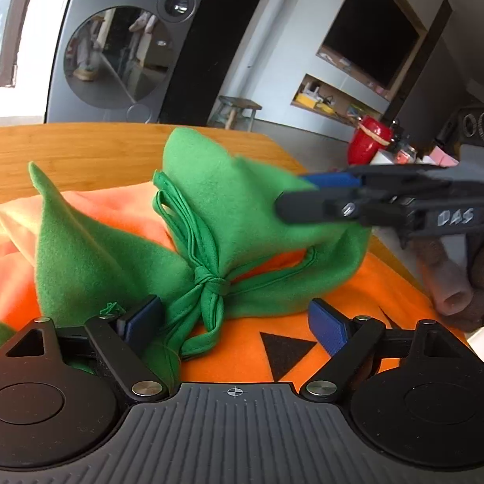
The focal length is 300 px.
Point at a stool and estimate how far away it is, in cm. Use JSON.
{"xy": [238, 106], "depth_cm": 180.8}
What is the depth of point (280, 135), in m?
2.39
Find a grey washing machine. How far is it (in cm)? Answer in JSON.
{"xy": [126, 26], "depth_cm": 103.6}
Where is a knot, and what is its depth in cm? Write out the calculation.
Location: (216, 284)
Edge pixels: (194, 273), (229, 289)
Apparent span = √((229 − 194)² + (289 − 273)²) = 38 px
True span ≈ 2.2 cm
Distance = focal length × true span ÷ apparent span = 300 × 2.2 ÷ 38 = 17.4 cm
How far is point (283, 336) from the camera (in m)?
0.18
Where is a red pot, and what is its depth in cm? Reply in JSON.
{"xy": [372, 137], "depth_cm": 176.1}
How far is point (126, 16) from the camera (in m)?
1.00
